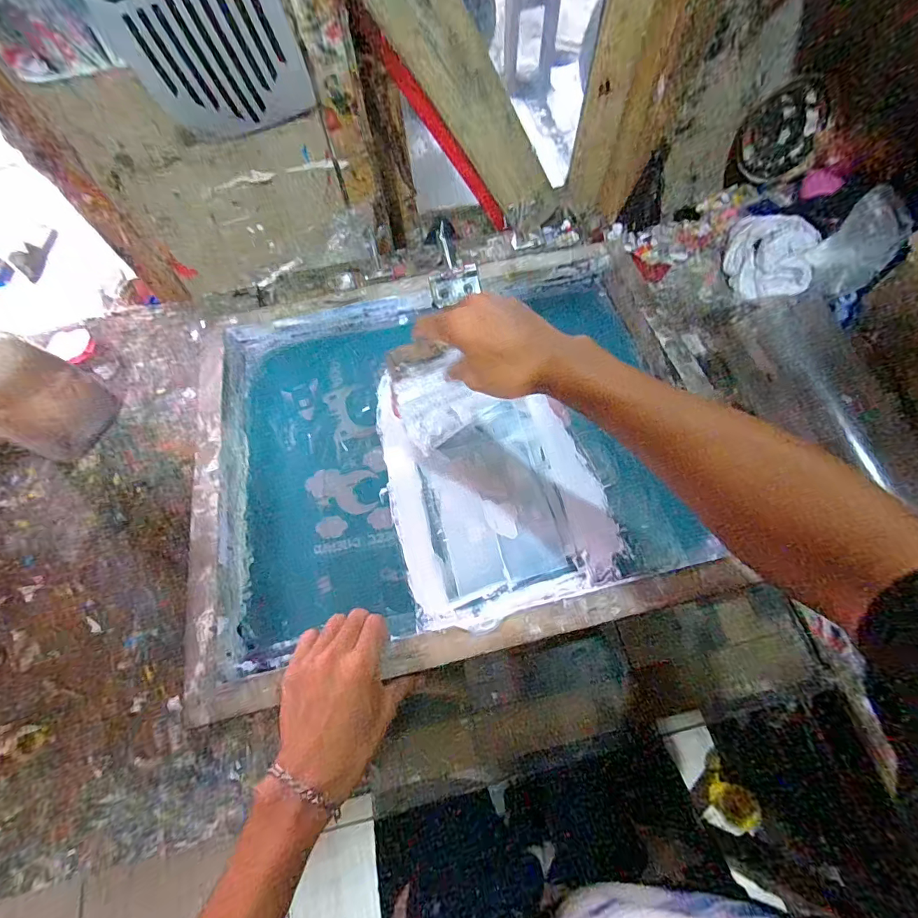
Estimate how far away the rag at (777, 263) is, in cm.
57.9
